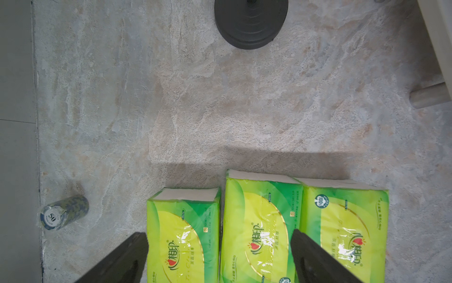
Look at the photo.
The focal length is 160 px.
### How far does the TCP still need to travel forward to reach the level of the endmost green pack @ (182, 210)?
around 82 mm

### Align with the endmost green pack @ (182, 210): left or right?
left

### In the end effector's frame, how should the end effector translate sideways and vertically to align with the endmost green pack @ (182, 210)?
46 mm left and 66 mm down

